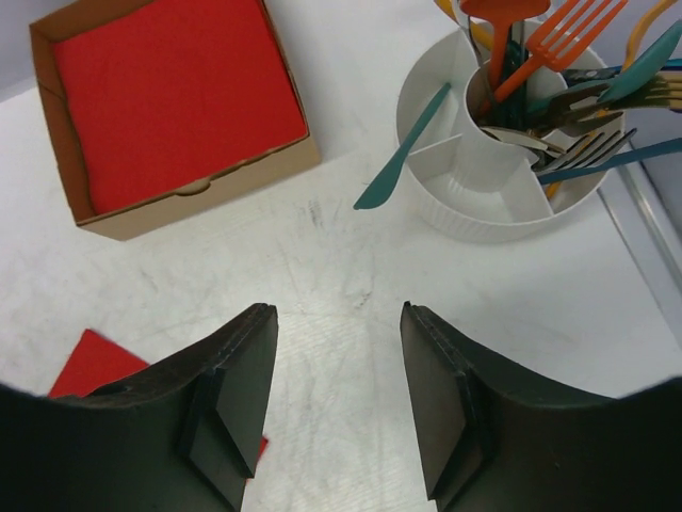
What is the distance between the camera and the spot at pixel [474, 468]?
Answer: 7.6 centimeters
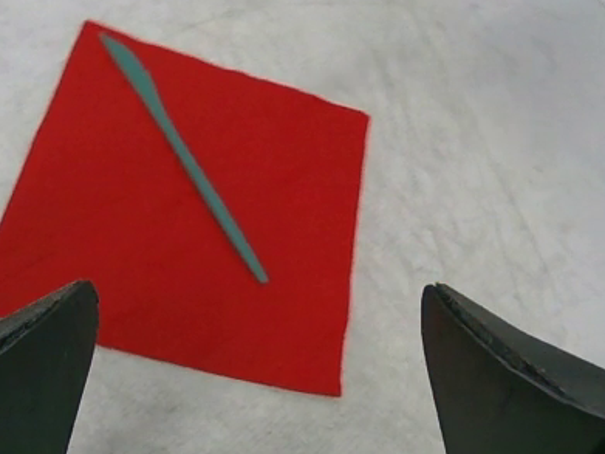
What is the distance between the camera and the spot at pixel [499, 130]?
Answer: 48.2 centimeters
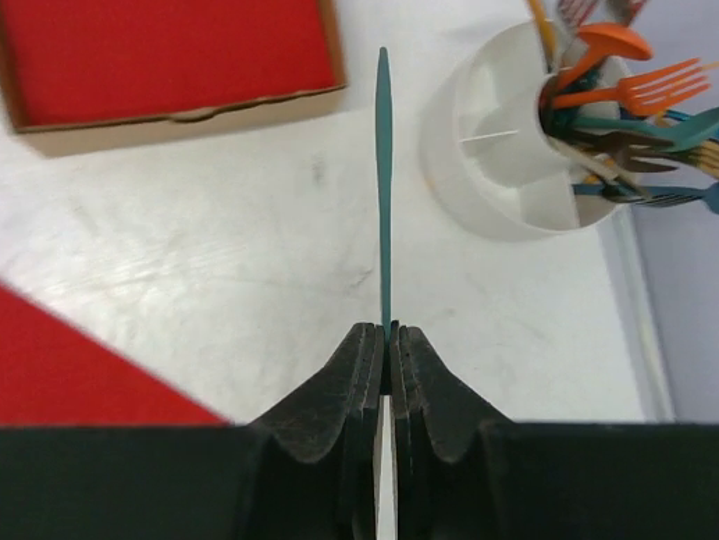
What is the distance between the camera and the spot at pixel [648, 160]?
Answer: 30.3 centimeters
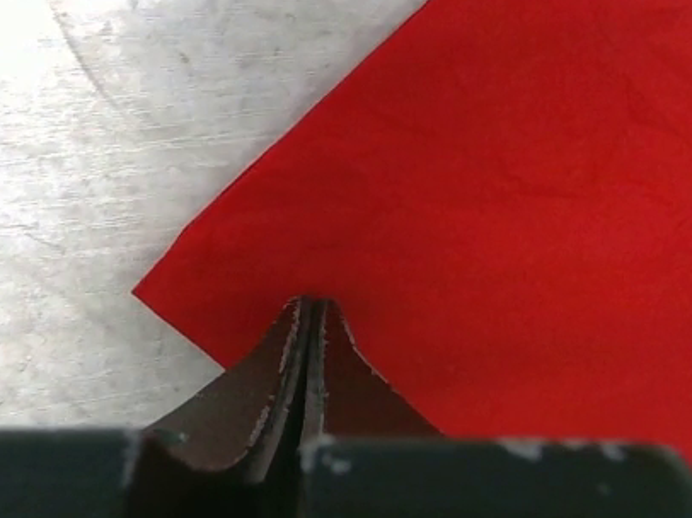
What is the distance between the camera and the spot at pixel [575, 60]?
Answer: 14.8 centimeters
